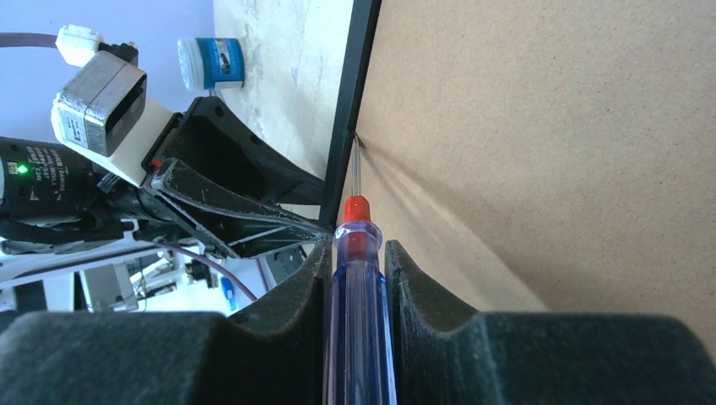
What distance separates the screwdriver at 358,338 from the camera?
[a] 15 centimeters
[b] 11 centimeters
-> b
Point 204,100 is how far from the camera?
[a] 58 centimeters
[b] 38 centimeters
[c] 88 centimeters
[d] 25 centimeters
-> d
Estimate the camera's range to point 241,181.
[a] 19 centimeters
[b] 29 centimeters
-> b
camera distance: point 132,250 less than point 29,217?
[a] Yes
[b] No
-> b
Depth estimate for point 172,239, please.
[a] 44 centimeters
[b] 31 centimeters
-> a
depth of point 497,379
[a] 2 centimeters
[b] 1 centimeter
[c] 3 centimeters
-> c
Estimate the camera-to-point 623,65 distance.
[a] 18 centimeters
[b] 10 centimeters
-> b
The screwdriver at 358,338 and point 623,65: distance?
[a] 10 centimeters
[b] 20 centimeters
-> a
